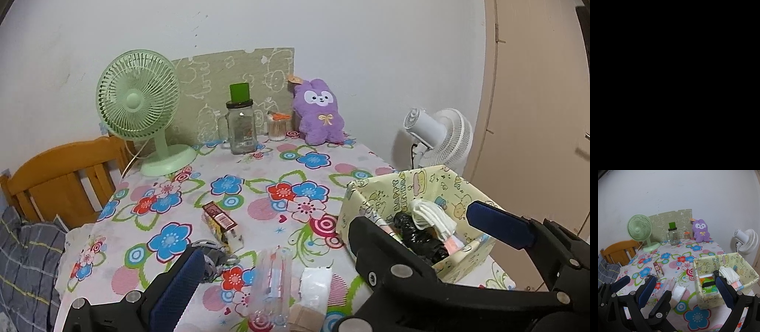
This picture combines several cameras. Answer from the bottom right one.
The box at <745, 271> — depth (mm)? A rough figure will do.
about 184 mm
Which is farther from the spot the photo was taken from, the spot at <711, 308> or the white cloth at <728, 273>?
the white cloth at <728, 273>
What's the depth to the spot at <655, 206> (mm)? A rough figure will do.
about 603 mm
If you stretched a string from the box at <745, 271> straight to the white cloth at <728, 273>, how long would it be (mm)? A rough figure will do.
about 72 mm
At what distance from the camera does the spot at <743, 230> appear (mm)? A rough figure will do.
about 653 mm
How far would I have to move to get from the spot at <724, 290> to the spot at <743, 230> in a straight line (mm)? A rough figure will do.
about 962 mm
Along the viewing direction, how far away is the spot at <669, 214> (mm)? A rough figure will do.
about 643 mm
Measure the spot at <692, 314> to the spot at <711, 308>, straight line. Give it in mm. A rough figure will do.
about 63 mm
